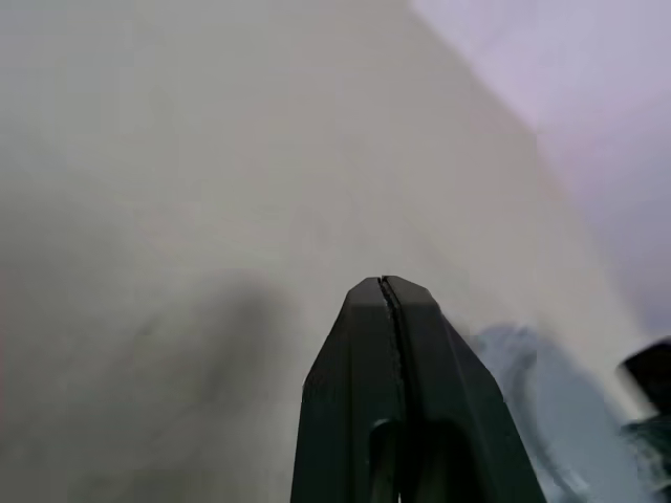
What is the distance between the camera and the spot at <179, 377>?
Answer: approximately 10.5 centimeters
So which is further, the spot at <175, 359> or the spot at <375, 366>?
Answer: the spot at <175, 359>
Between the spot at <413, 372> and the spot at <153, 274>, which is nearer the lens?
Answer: the spot at <413, 372>
